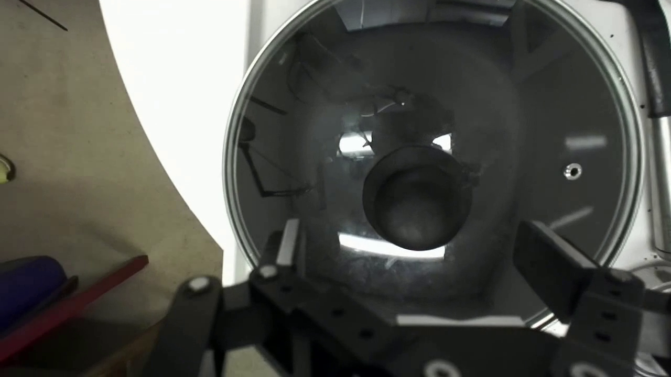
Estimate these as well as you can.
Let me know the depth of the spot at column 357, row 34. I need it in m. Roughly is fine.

around 0.27 m

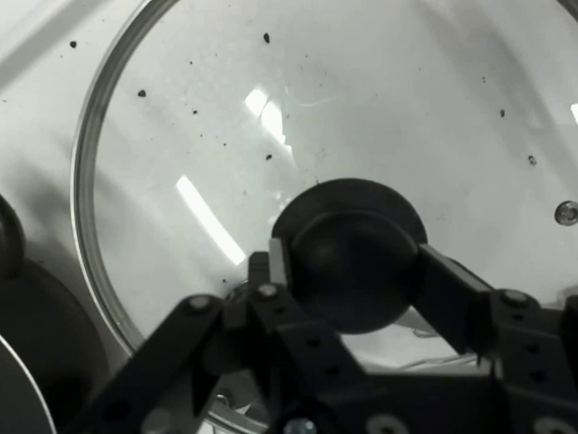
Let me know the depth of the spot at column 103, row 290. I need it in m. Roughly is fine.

around 0.22 m

